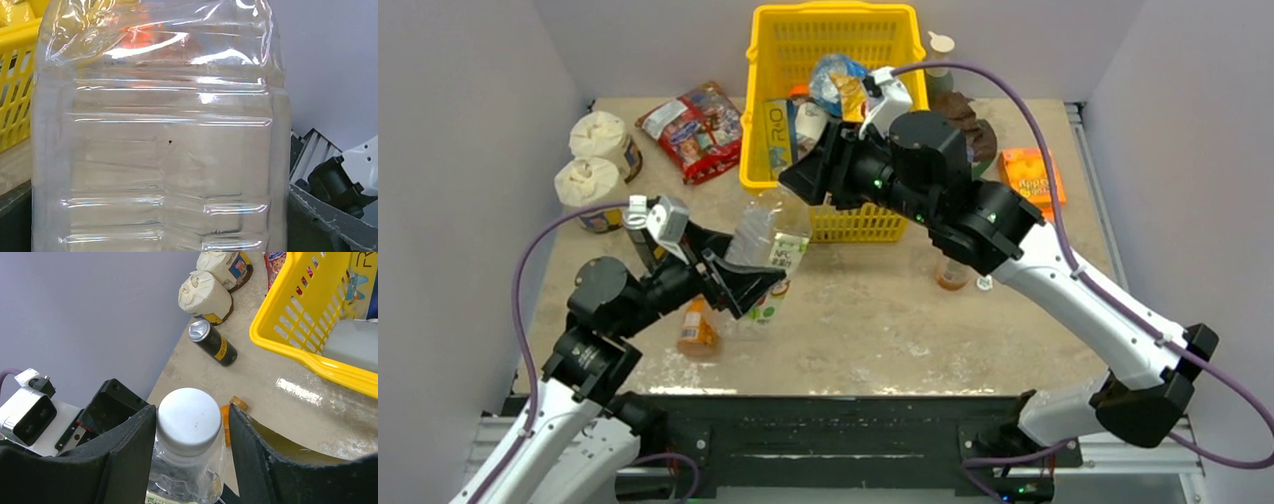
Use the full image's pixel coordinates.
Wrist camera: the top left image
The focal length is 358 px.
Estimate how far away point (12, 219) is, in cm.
10.1
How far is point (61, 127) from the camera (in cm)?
9.4
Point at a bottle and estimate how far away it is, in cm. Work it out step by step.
Position in the image: (162, 154)
Opposite edges: (32, 117), (289, 117)
Size in the image = 289 - 32 = 257 px
Real size: about 7.2 cm
Depth = focal length * real size / size in the image = 358 * 7.2 / 257 = 10.0 cm
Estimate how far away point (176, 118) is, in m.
0.095
